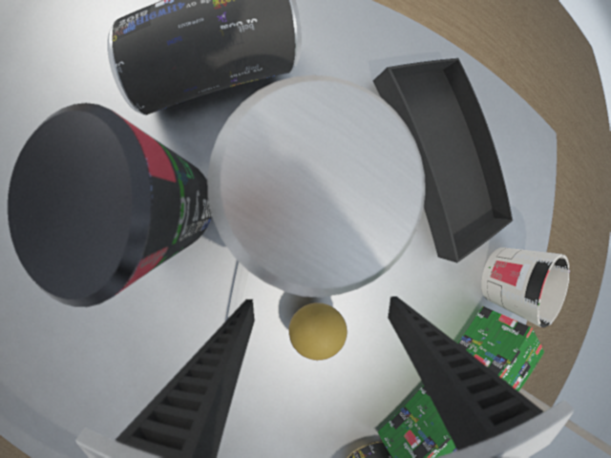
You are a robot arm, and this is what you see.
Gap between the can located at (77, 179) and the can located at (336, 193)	17 mm
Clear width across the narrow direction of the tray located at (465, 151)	85 mm
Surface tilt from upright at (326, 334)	68 degrees
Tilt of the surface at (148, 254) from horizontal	90 degrees
